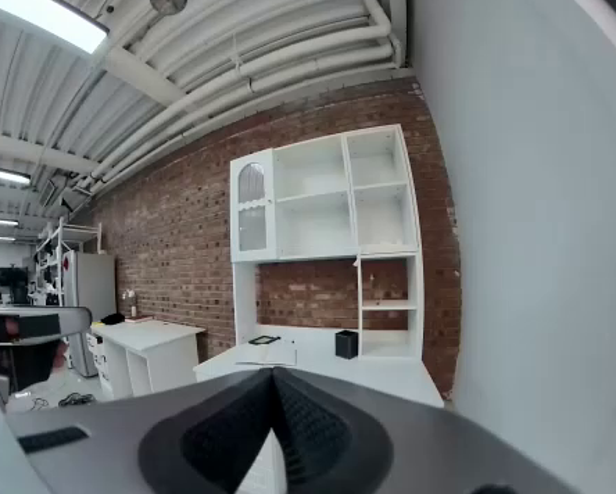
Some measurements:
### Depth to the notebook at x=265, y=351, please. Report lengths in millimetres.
1050 mm

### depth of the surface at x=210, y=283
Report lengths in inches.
63.7 in

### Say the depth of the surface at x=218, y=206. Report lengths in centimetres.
166.7 cm

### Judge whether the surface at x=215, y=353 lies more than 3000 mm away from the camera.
No

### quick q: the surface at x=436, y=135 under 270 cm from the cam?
Yes

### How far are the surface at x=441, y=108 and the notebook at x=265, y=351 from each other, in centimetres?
175.2 cm

